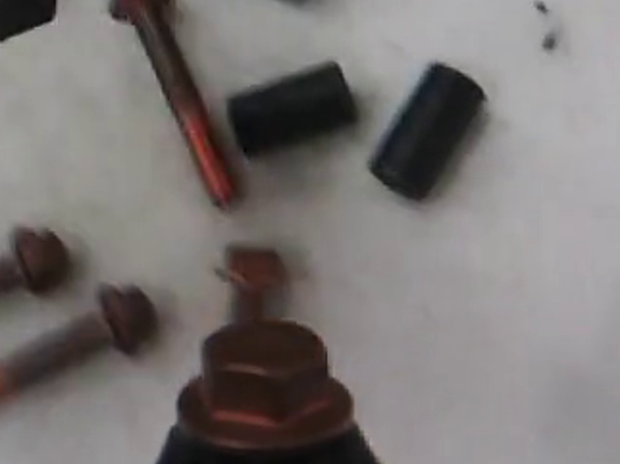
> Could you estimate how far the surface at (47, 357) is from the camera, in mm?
266 millimetres.
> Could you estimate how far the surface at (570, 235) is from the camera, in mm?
252 millimetres.
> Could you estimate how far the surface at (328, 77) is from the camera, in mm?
256 millimetres.
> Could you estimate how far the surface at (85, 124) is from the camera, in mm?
285 millimetres.
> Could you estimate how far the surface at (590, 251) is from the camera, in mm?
251 millimetres.
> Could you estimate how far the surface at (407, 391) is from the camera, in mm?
254 millimetres.
